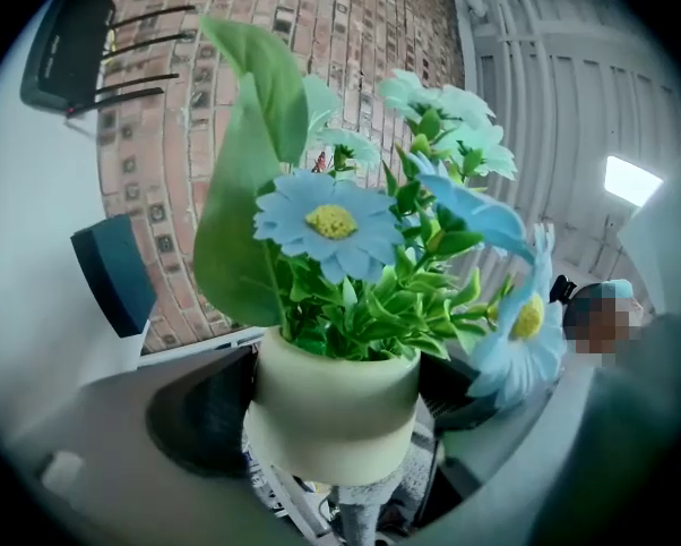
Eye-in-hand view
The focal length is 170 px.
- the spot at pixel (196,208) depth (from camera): 0.33 m
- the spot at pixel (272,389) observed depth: 0.07 m
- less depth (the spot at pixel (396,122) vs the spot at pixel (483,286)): the spot at pixel (396,122)
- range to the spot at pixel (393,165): 0.60 m
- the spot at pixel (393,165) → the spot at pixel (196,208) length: 0.69 m
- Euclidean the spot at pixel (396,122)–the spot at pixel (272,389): 0.82 m
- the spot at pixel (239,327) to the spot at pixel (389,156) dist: 0.85 m
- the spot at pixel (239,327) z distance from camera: 0.54 m
